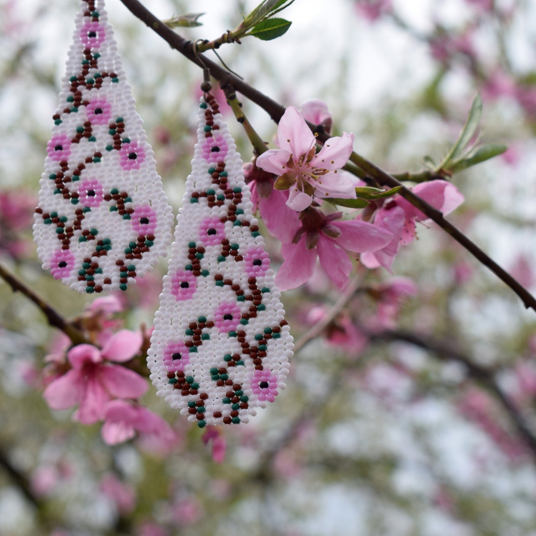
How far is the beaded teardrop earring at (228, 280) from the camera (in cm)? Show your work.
Opposite edges: (226, 124), (168, 403)
Physical span ≈ 7.8 cm
Span in pixels = sqrt((226 - 168)^2 + (403 - 124)^2) = 285 px
Focal length ≈ 1380 px
Distance = focal length * physical span / span in pixels = 1380 * 7.8 / 285 = 37.8 cm
